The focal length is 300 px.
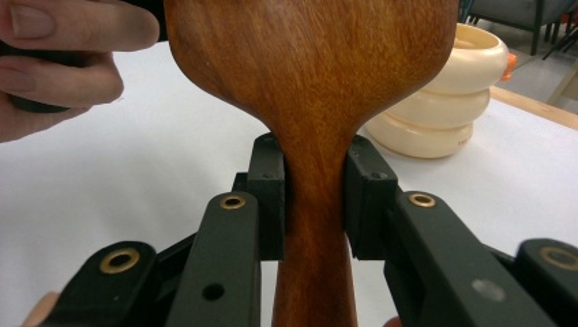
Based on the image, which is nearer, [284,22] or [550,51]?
[284,22]

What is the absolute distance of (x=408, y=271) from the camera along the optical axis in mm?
72

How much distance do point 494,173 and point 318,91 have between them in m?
0.249

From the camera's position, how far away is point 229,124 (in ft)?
0.999

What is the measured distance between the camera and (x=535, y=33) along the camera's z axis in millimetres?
2620

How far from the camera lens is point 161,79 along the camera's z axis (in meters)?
0.375

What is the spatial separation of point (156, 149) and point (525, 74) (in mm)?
2884

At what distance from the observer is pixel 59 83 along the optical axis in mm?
118

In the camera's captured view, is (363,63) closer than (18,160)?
Yes

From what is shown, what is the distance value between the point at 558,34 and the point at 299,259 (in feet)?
13.469

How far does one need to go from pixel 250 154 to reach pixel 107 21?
16.2 centimetres

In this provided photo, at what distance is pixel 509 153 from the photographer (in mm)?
288

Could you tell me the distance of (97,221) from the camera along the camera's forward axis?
20.4 centimetres

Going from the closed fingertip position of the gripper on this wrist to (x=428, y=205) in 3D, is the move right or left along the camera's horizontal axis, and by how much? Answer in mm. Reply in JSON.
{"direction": "right", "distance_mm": 27}

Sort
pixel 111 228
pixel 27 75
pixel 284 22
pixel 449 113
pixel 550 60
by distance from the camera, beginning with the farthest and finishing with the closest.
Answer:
pixel 550 60 → pixel 449 113 → pixel 111 228 → pixel 27 75 → pixel 284 22

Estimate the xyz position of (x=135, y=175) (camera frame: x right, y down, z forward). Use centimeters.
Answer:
(-12.5, 0.9, 24.1)

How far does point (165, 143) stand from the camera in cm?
27.4

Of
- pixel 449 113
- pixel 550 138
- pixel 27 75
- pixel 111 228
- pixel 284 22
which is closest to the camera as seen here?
pixel 284 22

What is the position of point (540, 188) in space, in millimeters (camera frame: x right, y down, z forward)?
(216, 21, 251)

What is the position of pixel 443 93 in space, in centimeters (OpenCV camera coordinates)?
(12.2, -5.5, 23.0)

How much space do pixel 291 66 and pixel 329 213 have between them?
0.152ft

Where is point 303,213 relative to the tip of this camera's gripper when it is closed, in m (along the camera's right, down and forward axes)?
(-0.004, 0.007, -0.019)

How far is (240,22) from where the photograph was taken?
0.276 ft

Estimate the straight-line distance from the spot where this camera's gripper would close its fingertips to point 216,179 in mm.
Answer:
146

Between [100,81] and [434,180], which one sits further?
[434,180]

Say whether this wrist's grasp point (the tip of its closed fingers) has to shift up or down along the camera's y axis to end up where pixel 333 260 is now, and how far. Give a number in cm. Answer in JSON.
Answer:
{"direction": "down", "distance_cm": 2.3}

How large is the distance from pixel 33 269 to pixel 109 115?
0.177 metres
